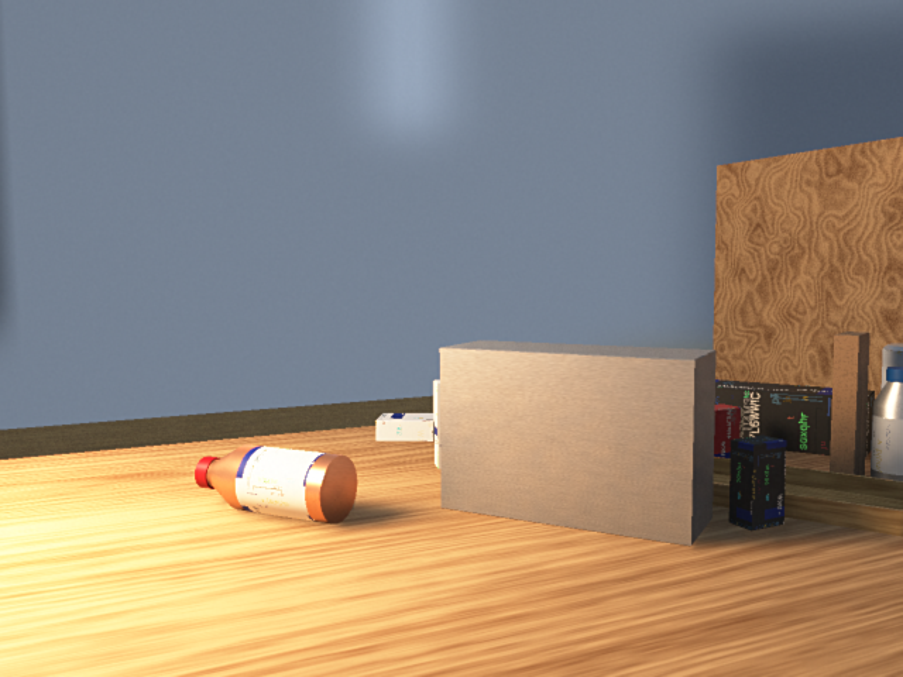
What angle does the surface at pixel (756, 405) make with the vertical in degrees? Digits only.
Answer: 0
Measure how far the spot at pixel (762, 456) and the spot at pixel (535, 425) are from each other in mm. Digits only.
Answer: 190
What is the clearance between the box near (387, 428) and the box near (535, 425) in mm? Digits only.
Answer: 225
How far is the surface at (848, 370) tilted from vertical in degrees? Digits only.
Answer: 0
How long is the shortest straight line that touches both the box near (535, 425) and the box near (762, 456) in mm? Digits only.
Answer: 15
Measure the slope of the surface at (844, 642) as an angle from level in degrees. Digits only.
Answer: 0
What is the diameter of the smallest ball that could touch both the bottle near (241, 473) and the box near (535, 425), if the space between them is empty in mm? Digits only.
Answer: 76
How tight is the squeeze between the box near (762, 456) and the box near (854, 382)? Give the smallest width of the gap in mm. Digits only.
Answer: 157
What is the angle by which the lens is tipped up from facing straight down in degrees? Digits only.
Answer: 85
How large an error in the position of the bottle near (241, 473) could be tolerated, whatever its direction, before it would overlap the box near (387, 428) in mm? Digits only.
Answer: 279
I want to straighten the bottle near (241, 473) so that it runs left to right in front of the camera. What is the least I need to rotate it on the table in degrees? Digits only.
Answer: 26
